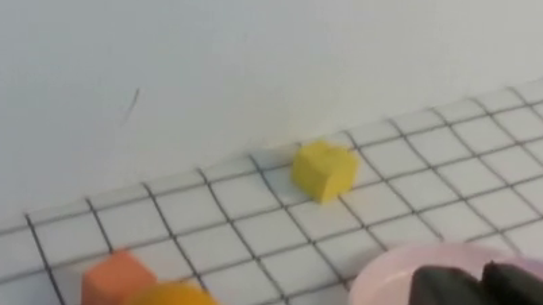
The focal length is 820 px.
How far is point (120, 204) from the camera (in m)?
0.644
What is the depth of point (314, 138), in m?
0.731
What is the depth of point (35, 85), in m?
0.556
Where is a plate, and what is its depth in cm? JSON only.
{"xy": [378, 297], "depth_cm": 57.0}
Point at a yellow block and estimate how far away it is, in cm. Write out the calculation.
Position in the image: (324, 168)
Opposite edges: (293, 162), (352, 182)
Apparent span = sqrt((352 - 293)^2 + (182 - 162)^2) = 62 px
Actual span ≈ 5.0 cm
Depth = focal length * actual span / apparent span = 820 * 5.0 / 62 = 66.1 cm
